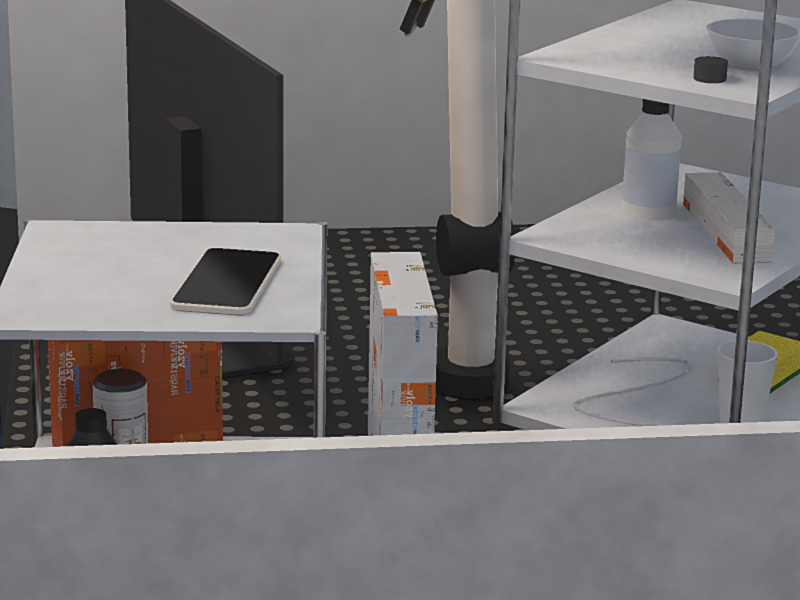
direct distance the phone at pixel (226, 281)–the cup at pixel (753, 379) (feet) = 2
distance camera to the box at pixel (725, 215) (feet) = 7
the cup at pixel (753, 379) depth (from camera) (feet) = 7
